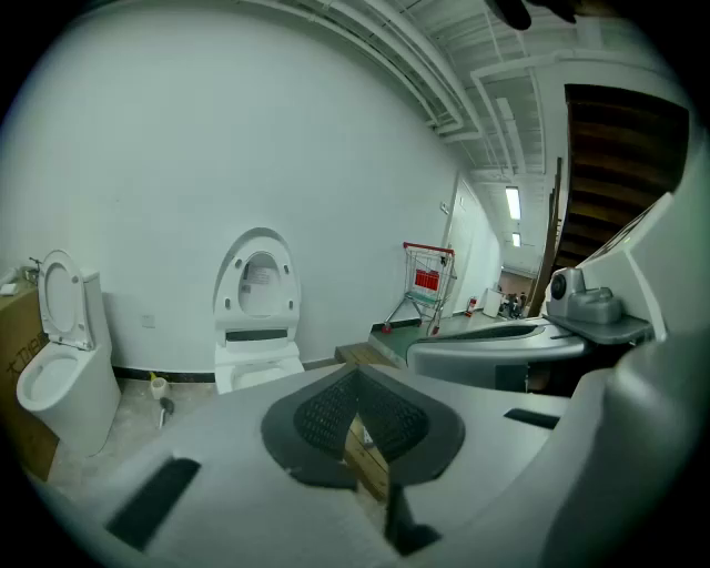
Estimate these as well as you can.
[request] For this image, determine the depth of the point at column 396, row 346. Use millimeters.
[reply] approximately 1392 millimeters
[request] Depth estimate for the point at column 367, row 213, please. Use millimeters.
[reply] approximately 1185 millimeters
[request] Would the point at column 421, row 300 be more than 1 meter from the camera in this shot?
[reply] yes
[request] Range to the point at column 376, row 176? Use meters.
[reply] approximately 1.147 meters
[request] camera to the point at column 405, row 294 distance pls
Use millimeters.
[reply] approximately 1658 millimeters
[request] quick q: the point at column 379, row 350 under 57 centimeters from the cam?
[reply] no
